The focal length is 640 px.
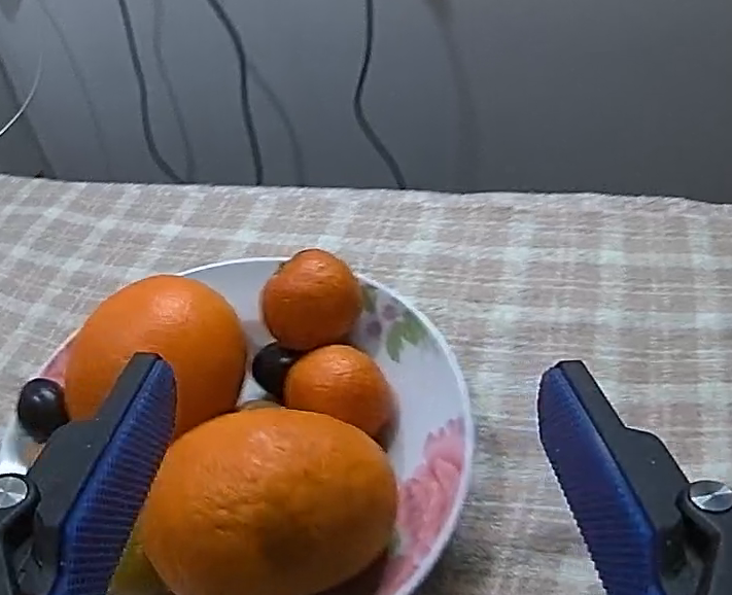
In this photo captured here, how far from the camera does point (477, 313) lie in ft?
0.92

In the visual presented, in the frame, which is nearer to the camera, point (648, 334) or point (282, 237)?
point (648, 334)

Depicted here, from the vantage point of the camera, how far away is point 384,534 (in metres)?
0.17

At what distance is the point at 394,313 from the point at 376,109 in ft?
1.05

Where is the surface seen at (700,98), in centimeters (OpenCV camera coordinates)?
(26.4, -14.7, 42.9)

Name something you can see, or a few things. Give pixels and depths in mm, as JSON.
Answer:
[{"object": "white flowered china plate", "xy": [430, 429], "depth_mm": 213}]

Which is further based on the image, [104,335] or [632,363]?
[632,363]

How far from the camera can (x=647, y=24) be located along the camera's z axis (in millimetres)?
401

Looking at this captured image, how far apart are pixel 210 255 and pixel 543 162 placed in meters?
0.31

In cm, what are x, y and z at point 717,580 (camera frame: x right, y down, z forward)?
(4.1, 3.5, 6.2)

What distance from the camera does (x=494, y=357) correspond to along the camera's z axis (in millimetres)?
263

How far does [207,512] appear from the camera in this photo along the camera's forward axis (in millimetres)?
149

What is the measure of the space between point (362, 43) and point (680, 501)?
466mm

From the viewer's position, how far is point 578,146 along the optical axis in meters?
0.49

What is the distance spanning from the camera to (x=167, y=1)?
19.28 inches

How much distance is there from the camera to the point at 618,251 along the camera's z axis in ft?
0.96

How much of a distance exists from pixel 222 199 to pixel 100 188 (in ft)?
0.33

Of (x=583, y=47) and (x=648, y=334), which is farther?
(x=583, y=47)
